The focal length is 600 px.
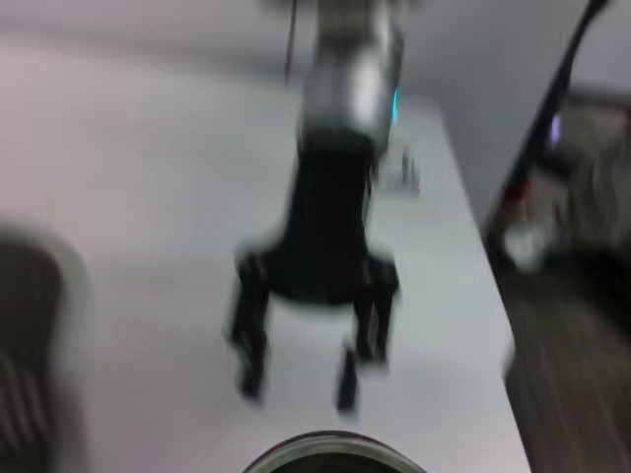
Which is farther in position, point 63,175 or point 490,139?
point 490,139

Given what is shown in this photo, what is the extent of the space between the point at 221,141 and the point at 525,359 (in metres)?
1.00

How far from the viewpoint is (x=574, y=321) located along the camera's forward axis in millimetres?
1480

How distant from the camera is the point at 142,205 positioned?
0.55m

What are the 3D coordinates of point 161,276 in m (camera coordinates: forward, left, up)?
(0.494, 0.122, -0.029)

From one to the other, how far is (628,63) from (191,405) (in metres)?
1.35

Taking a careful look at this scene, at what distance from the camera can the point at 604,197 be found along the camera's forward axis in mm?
1315

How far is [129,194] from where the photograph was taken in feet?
1.82

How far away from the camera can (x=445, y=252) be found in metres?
0.58

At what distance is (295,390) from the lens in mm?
442

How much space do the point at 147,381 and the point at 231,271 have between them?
0.12 m

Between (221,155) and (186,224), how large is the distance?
0.355 feet

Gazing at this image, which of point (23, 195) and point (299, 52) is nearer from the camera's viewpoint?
point (23, 195)

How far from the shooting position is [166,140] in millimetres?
618

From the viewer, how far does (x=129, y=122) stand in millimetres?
627

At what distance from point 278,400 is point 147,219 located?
20.8cm

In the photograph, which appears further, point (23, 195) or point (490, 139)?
point (490, 139)

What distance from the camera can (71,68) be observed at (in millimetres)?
675

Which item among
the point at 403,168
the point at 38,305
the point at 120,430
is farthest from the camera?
the point at 403,168

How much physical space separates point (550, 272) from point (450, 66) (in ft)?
3.08

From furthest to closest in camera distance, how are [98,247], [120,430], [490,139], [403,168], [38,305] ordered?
1. [490,139]
2. [403,168]
3. [98,247]
4. [120,430]
5. [38,305]

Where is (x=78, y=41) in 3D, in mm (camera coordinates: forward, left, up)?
(720, 274, 236)

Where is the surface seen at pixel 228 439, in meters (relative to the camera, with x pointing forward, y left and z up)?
(0.408, 0.055, -0.134)
